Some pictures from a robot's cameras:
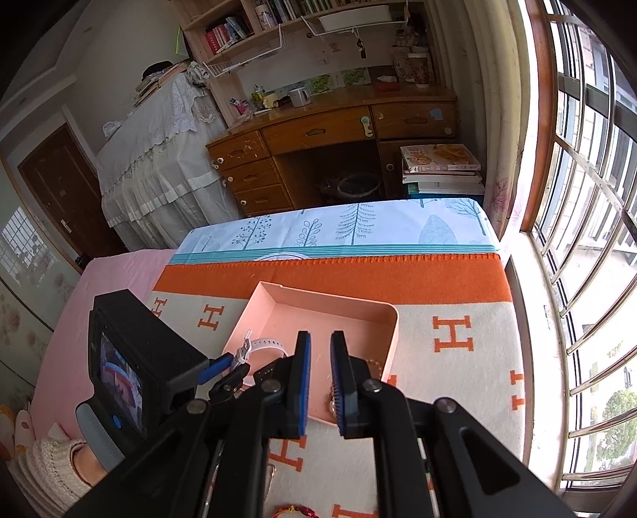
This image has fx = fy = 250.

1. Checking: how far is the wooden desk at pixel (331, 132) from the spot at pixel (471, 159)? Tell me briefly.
Roughly 564 millimeters in a straight line.
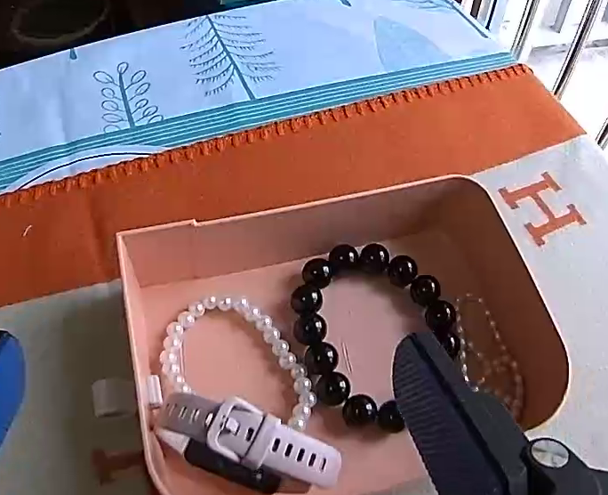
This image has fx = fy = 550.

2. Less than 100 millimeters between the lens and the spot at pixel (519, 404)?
No
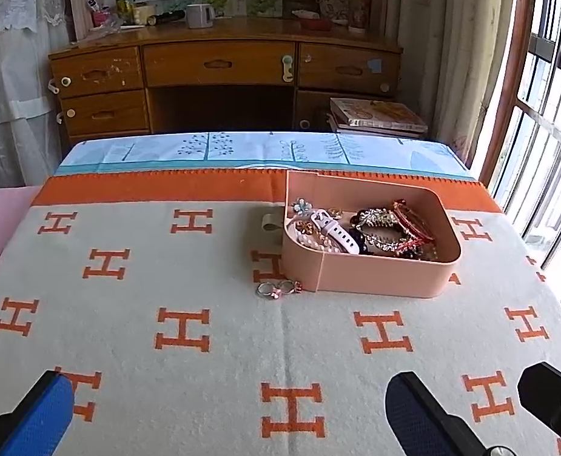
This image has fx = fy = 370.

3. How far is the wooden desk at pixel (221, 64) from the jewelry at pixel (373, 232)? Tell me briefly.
Roughly 920 millimeters in a straight line.
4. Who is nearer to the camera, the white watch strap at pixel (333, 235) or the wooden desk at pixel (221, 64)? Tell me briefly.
Closer: the white watch strap
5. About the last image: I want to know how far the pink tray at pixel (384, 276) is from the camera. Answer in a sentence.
Its depth is about 327 millimeters.
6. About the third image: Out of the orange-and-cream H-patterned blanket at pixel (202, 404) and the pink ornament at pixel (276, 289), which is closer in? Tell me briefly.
The orange-and-cream H-patterned blanket.
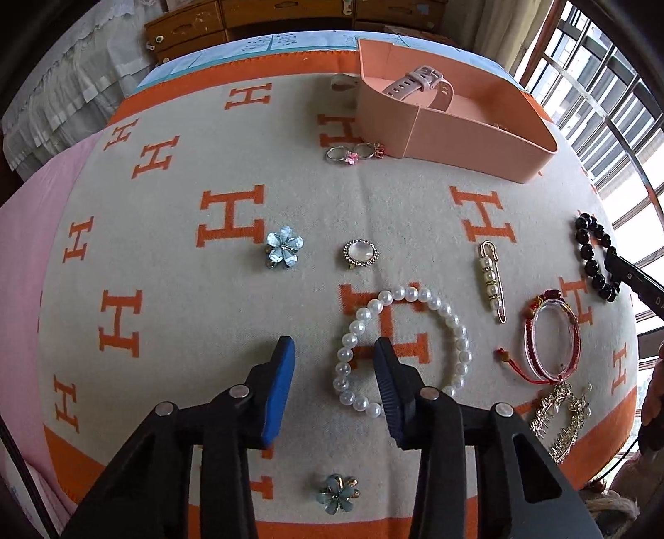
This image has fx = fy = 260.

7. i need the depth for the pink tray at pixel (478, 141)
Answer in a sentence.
That's 136 millimeters.
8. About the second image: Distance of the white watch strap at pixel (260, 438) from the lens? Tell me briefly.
Maybe 178 millimeters.
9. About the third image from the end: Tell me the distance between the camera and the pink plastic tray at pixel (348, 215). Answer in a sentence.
I'd estimate 259 millimeters.
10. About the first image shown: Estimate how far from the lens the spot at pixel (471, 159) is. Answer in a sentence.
That's 597 millimeters.
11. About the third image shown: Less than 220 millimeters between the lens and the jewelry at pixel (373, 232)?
No
